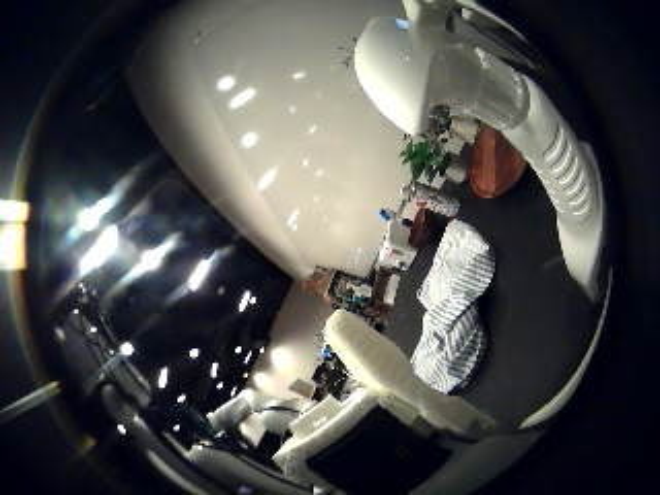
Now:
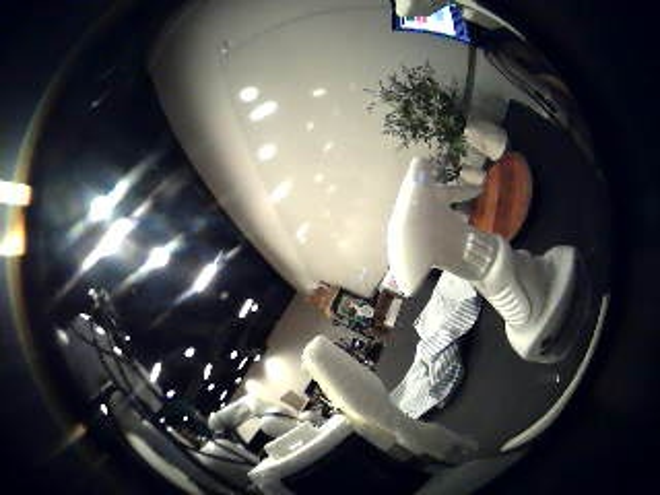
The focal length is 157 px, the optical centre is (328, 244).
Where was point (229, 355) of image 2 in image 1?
[234, 351]
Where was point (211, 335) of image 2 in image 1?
[213, 332]
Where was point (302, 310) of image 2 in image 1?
[301, 297]
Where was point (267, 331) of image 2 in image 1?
[268, 322]
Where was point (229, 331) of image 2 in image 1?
[231, 326]
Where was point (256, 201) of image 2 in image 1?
[242, 189]
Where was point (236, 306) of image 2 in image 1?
[234, 300]
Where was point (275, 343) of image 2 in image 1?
[277, 333]
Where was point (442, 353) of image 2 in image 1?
[458, 320]
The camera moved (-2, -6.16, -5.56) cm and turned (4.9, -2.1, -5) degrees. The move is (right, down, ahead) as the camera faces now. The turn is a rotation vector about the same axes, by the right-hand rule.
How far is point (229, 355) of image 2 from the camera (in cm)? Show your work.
In image 1: (234, 351)
Lens distortion: too large to triangulate
Estimated depth: about 348.1 cm
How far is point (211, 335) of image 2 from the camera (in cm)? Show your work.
In image 1: (213, 332)
Lens distortion: too large to triangulate
Estimated depth: about 299.6 cm
